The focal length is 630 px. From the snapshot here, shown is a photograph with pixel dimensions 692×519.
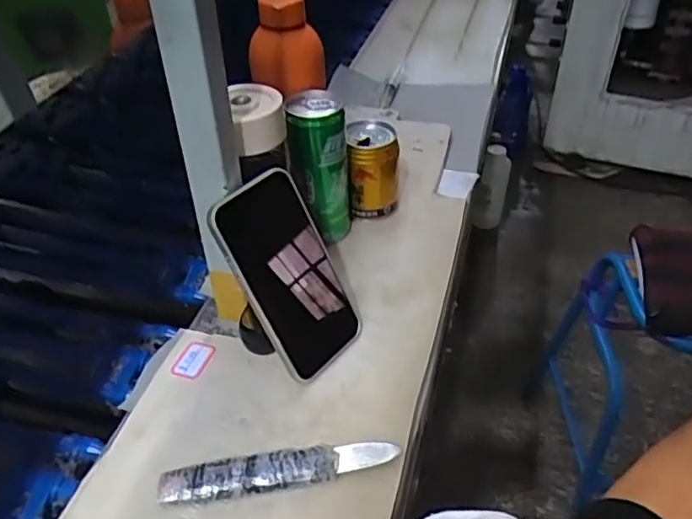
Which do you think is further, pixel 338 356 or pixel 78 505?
pixel 338 356

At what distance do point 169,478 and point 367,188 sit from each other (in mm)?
335

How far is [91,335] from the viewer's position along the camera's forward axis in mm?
640

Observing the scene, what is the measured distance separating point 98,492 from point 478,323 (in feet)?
3.805

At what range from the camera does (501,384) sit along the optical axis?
136.3 cm

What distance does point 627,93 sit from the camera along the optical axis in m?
1.769

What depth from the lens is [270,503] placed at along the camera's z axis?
0.435 metres

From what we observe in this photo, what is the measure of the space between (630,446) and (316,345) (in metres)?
0.966

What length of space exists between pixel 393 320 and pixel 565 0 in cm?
173.1

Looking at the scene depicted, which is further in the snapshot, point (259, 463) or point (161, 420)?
point (161, 420)

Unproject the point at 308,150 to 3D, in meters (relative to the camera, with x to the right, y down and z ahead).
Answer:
(-0.034, -0.100, 0.577)

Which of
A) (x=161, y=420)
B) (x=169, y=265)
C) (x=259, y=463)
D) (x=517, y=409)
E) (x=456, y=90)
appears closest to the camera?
(x=259, y=463)

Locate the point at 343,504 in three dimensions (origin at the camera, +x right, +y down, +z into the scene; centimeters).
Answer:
(-0.2, 17.0, 43.7)

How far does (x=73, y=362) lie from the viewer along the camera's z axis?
628mm

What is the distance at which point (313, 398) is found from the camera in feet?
1.622

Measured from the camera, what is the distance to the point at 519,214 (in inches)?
74.70

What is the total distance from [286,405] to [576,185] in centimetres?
167.7

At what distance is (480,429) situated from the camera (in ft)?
4.179

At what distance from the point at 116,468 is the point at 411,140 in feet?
1.637

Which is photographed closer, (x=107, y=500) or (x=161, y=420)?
(x=107, y=500)

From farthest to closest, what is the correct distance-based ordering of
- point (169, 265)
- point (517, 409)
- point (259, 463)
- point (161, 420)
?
1. point (517, 409)
2. point (169, 265)
3. point (161, 420)
4. point (259, 463)

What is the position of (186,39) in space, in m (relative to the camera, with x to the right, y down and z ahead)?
(-0.099, -0.138, 0.399)

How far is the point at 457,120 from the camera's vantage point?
3.244ft
